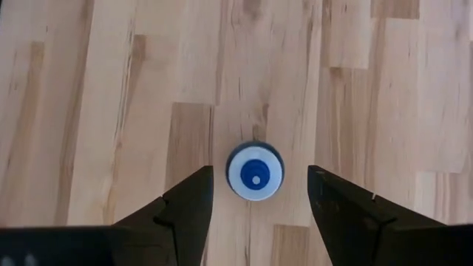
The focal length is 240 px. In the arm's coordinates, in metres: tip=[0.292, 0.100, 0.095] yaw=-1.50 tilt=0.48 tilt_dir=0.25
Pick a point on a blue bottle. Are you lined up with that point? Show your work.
Blue bottle: at (254, 171)
Where the gripper would land: (263, 173)
Gap right in the image ~ -0.004 m
Gap up in the image ~ 0.001 m
Image right, in the arm's axes = (cos(yaw), sin(yaw)) = (cos(-1.50), sin(-1.50)) = (0.071, -0.997)
Image up, in the arm's axes = (-sin(yaw), cos(yaw)) = (0.997, 0.071)
Move = gap right * image right + gap up * image up = -0.004 * (0.071, -0.997) + 0.001 * (0.997, 0.071) = (0.001, 0.004) m
Target = tip + move = (0.292, 0.100) + (0.001, 0.004) = (0.293, 0.104) m
Distance to move = sqrt(0.001**2 + 0.004**2) = 0.004 m
Lined up (within 0.02 m)? 0.004 < 0.02, so yes
